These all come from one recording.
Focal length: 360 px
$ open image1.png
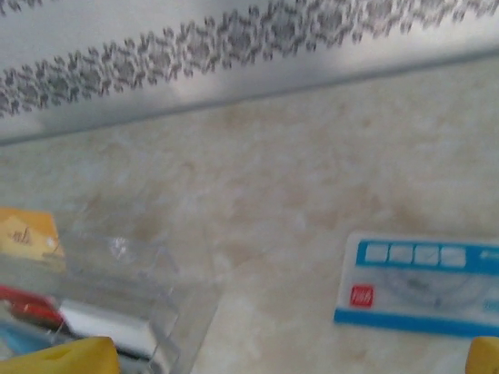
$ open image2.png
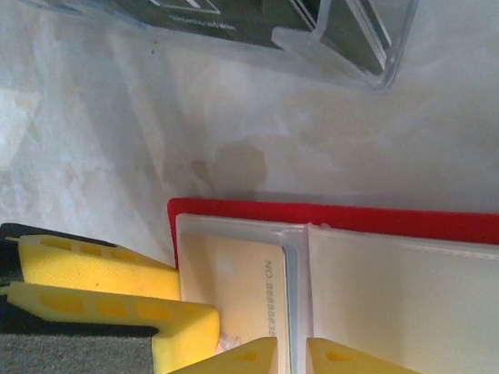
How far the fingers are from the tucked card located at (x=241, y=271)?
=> 3.5 centimeters
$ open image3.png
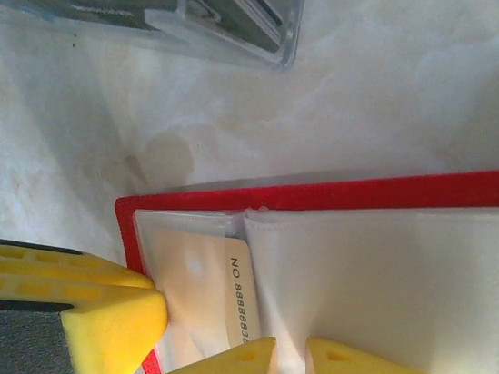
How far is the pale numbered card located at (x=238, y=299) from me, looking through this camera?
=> 10.2 centimeters
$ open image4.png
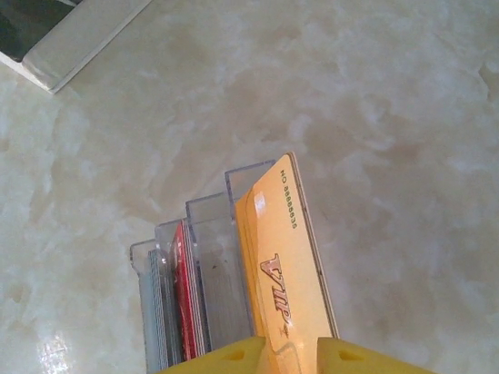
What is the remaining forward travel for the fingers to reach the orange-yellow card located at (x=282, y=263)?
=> 5.2 centimeters
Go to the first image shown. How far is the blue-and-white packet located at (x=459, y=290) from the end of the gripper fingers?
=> 21.9 centimeters
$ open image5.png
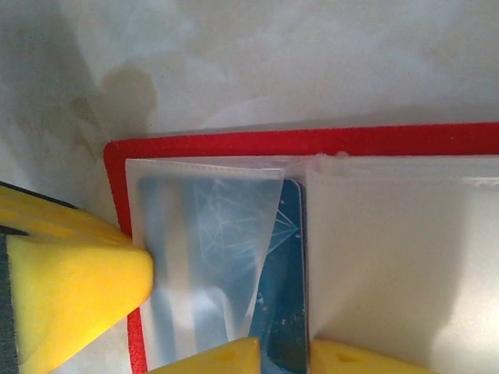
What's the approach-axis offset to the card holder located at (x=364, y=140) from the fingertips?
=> 0.8 centimeters
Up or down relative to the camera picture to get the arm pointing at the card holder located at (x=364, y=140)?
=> up
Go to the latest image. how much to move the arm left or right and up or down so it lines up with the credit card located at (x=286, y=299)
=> left: 0.2 centimeters, up: 1.5 centimeters
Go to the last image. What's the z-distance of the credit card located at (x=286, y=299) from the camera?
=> 9.1 centimeters
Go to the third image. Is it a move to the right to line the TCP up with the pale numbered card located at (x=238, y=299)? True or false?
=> false
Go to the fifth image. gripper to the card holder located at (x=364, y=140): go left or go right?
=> right
